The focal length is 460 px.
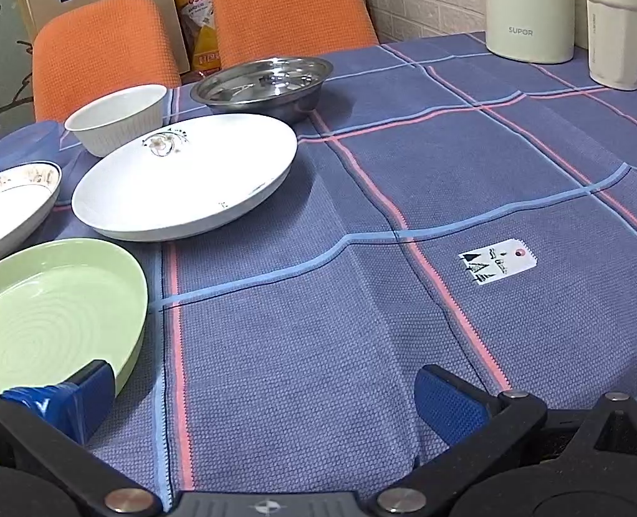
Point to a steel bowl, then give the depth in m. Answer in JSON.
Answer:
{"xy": [265, 83], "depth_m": 0.463}

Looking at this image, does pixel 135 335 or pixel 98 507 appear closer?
pixel 98 507

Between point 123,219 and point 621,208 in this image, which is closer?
point 621,208

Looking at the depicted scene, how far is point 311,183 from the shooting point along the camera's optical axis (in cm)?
33.8

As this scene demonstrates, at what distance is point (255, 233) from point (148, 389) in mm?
127

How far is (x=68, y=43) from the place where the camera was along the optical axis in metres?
0.856

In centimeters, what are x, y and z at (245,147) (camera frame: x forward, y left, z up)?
(37.5, 6.0, 9.2)

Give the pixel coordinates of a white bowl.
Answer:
(116, 118)

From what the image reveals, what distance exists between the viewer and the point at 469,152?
1.149 ft

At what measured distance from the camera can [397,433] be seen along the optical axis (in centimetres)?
17.9

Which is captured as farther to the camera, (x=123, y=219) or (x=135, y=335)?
(x=123, y=219)

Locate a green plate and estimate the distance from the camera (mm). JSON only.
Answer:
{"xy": [28, 320], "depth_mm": 255}

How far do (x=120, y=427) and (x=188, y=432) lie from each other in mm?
35

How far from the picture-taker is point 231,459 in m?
0.178

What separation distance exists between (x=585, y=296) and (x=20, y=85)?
169.3 cm

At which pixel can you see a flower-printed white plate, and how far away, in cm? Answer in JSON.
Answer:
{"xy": [187, 177], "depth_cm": 37.1}

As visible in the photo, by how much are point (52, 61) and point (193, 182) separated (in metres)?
0.804

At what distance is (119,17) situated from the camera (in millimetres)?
854

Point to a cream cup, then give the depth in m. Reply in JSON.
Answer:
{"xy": [617, 27], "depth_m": 0.392}

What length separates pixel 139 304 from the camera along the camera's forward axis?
23.8cm

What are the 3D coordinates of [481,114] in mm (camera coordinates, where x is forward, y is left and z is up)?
(406, -156, 134)

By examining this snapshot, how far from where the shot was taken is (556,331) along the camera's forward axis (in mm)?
208
